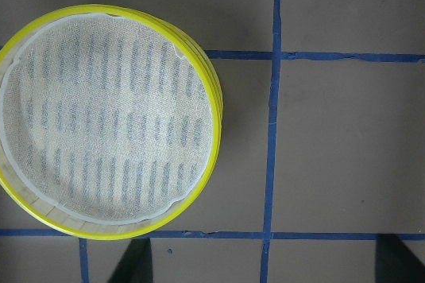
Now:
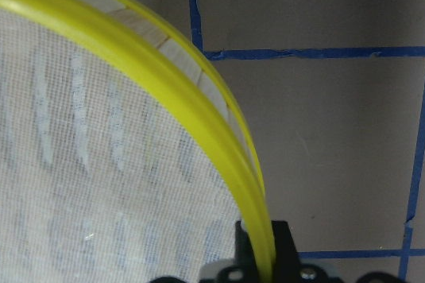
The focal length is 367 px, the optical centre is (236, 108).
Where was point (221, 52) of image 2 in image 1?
[295, 52]
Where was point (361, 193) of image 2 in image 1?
[405, 180]
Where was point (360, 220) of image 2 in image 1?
[403, 205]
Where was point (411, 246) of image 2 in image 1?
out of view
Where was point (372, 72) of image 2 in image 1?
[418, 75]
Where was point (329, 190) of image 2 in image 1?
[378, 176]
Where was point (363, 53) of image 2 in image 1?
[412, 59]
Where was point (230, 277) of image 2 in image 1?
on the gripper
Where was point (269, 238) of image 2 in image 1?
on the gripper
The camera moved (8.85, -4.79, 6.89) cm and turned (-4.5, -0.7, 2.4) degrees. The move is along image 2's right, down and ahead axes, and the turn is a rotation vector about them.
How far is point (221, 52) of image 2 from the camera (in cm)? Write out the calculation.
Match in image 1: (295, 52)
Lens distortion: small
With the camera's turn undone = (295, 52) rotated by (4.5, 0.7, -2.4) degrees = (298, 19)
Disparity in x = 298 - 221 = 77 px
Pixels from centre = 298 - 236 = 62 px
Depth = (focal length · move right - pixels from centre · move ahead) / disparity = (367 · 8.85 - 62 · 6.89) / 77 = (3247.95 - 427.18) / 77 = 2820.77 / 77 = 36.6 cm
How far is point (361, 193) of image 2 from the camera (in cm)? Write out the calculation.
Match in image 1: (405, 180)
Lens distortion: small
With the camera's turn undone = (405, 180) rotated by (4.5, 0.7, -2.4) degrees = (411, 144)
Disparity in x = 411 - 361 = 50 px
Pixels from centre = 411 - 236 = 175 px
Depth = (focal length · move right - pixels from centre · move ahead) / disparity = (367 · 8.85 - 175 · 6.89) / 50 = (3247.95 - 1205.75) / 50 = 2042.2 / 50 = 40.8 cm
